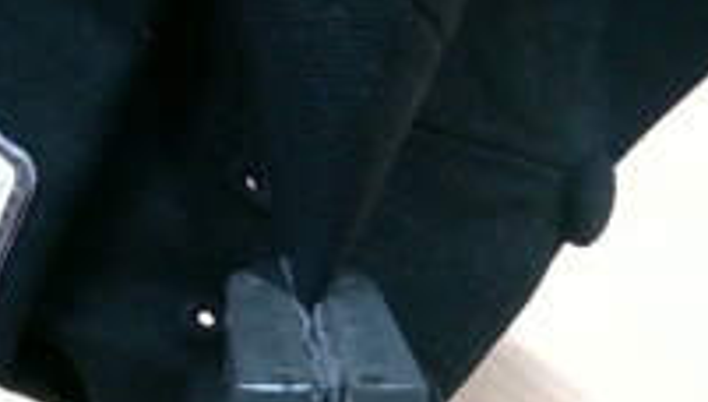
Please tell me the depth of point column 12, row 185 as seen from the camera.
Depth: 3.5 in.

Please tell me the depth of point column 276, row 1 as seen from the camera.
Depth: 3.2 in.

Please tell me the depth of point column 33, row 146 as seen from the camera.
Depth: 3.7 in.

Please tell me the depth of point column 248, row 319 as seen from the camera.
Depth: 3.5 in.

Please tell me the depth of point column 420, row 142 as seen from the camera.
Depth: 4.6 in.

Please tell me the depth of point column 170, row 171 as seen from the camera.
Depth: 3.7 in.

